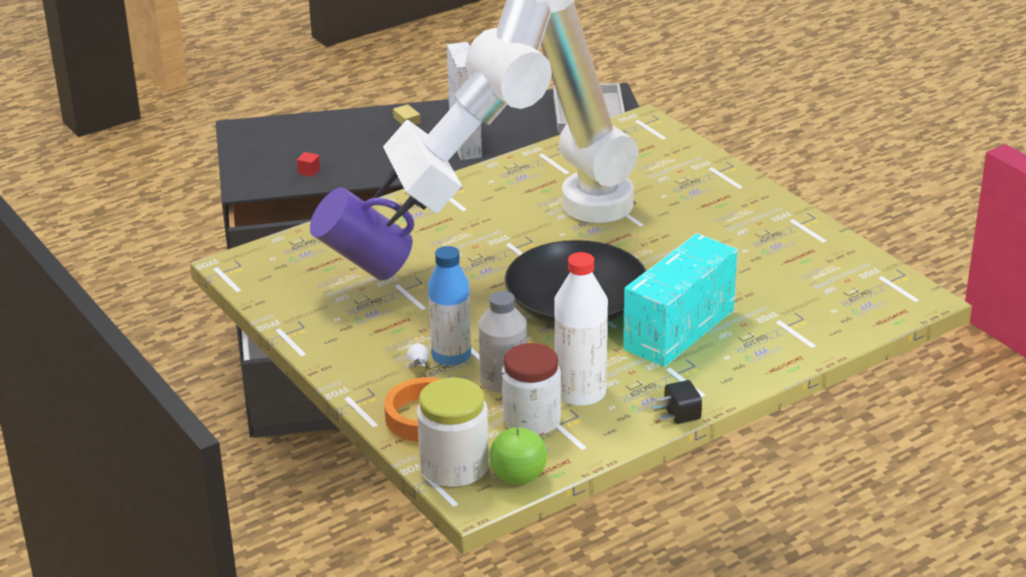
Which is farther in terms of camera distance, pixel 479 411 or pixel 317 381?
pixel 317 381

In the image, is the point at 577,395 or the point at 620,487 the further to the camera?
the point at 620,487

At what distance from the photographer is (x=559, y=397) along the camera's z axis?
221.2 cm

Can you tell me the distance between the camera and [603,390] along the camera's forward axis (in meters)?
2.28

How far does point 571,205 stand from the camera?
2.62 metres

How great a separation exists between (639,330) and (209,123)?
7.862 feet

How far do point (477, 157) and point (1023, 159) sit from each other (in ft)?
3.43

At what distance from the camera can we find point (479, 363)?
7.556 ft

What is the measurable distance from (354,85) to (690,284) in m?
2.48

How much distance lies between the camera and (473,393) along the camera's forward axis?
211.9cm

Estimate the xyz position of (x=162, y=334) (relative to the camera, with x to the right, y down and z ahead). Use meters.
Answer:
(-0.706, 0.093, 3.774)

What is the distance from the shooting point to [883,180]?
4236 millimetres

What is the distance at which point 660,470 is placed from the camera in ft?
11.12

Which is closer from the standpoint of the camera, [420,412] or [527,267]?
[420,412]

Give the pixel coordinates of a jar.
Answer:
(453, 432)

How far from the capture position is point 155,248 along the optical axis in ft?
13.27

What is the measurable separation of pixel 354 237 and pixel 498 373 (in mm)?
280

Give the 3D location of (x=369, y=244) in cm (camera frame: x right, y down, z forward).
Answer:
(-18.4, -5.6, 241.4)
